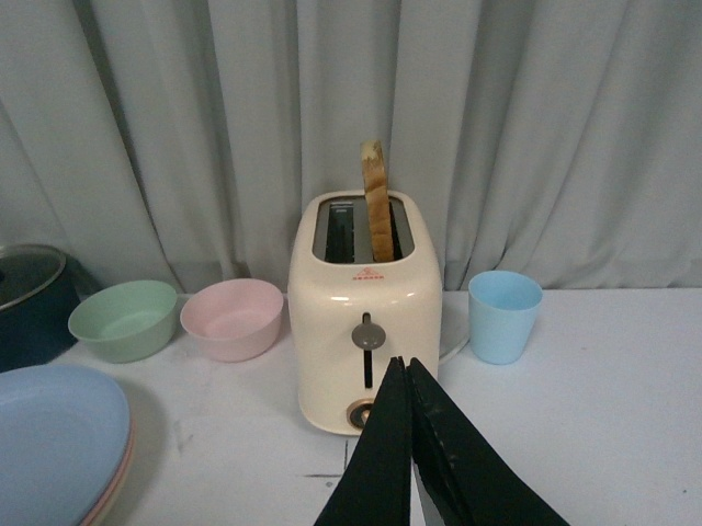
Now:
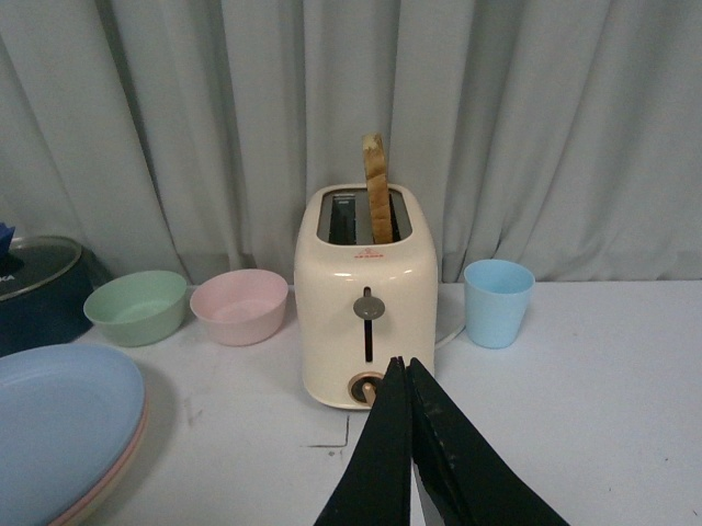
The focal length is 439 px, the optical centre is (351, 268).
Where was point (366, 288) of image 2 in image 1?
[366, 314]
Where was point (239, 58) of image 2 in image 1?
[228, 58]
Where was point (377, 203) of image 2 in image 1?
[377, 217]
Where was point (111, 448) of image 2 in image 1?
[95, 481]
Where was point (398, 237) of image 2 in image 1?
[399, 252]
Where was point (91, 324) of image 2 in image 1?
[76, 340]
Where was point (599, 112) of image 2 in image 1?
[613, 114]
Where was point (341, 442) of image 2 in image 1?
[339, 471]
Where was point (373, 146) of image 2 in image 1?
[372, 155]
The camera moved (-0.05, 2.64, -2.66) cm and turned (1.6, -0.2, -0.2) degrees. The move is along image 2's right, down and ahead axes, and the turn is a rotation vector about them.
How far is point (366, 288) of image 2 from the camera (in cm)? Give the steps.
Match in image 1: (366, 314)
Lens distortion: small
With the camera's turn undone = (366, 314) rotated by (-1.6, 0.2, 0.2) degrees = (367, 326)
Disparity in y = 326 - 288 = 38 px
Pixels from centre = 326 - 268 = 58 px
Depth = (focal length × move down - pixels from centre × move ahead) / disparity = (439 × 2.64 - 58 × (-2.66)) / 38 = (1158.96 - (-154.28)) / 38 = 1313.24 / 38 = 34.6 cm
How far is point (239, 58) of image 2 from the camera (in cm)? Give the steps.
Match in image 1: (228, 58)
Lens distortion: small
With the camera's turn undone = (228, 58) rotated by (-1.6, 0.2, 0.2) degrees = (232, 73)
Disparity in y = 73 - 58 = 15 px
Pixels from centre = 73 - 268 = -195 px
Depth = (focal length × move down - pixels from centre × move ahead) / disparity = (439 × 2.64 - (-195) × (-2.66)) / 15 = (1158.96 - 518.7) / 15 = 640.26 / 15 = 42.7 cm
